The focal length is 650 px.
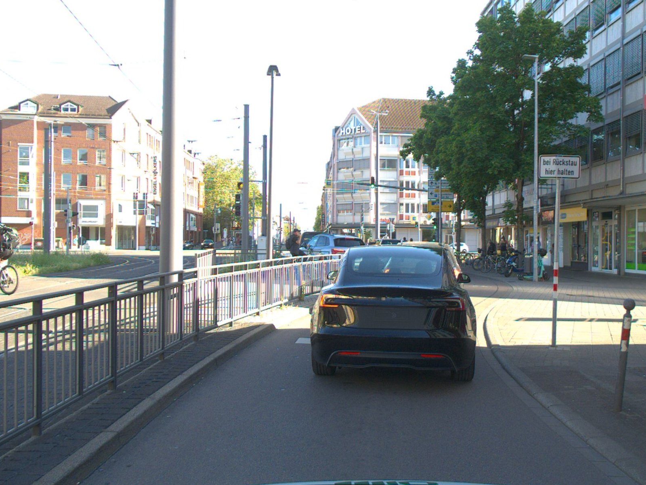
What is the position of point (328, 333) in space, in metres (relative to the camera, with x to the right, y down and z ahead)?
(0.06, 0.91, 6.83)

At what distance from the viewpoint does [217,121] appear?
26.1 metres

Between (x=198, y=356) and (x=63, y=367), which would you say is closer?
(x=63, y=367)

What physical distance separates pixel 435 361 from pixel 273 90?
7.86 meters

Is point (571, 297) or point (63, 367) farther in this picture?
point (571, 297)

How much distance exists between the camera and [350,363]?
21.8 ft

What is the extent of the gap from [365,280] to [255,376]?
172cm

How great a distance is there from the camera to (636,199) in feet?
84.9

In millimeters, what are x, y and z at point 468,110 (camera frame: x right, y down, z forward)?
(6429, -5572, 28538)

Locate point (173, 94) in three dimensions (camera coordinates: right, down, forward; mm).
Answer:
(-2223, -2085, 9769)

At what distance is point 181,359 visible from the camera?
7711 mm

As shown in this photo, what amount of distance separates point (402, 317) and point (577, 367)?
2.57 meters

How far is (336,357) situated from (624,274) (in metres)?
25.3

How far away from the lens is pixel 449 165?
34129 mm

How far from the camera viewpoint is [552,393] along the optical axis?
6.55 metres

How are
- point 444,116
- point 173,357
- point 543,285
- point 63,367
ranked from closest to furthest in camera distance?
1. point 63,367
2. point 173,357
3. point 543,285
4. point 444,116

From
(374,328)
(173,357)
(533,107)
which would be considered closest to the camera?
(374,328)

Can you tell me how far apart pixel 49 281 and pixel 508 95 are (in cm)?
1869

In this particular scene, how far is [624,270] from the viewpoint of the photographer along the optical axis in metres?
28.7

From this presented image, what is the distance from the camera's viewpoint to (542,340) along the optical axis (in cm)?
995

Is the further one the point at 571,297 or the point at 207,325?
the point at 571,297

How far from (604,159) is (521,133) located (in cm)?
499

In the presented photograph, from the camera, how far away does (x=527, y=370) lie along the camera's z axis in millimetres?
7564
